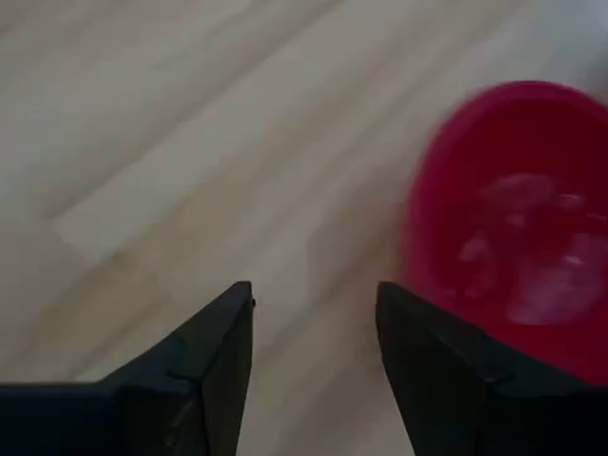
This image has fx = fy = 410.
Judging by depth only, is the spot at (582, 126) nearer to the viewer than the spot at (12, 198)?
no
Of the spot at (462, 413) and the spot at (280, 171), which one is farther from the camera?
the spot at (280, 171)
The spot at (27, 55) or the spot at (538, 23): which one is farther away from the camera?
the spot at (538, 23)
